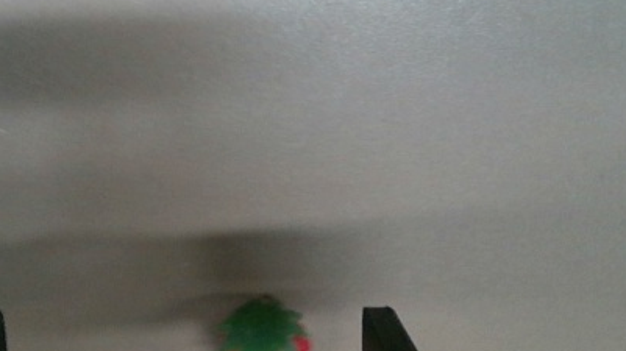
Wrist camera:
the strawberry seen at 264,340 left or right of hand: right
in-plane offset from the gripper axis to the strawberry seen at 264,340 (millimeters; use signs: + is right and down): [24, 25]
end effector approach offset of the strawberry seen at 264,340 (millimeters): 36
